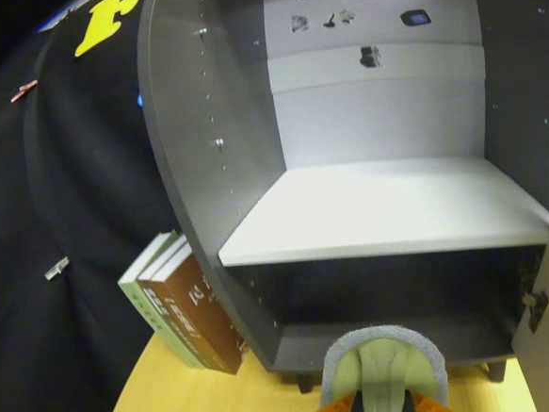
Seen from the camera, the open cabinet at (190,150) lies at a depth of 29.2 cm.
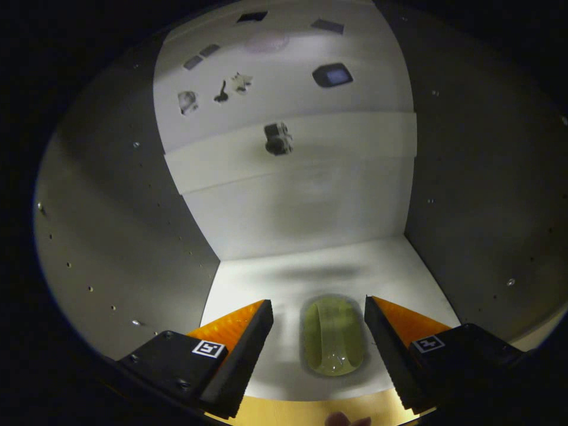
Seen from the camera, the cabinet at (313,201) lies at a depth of 26.2 cm.
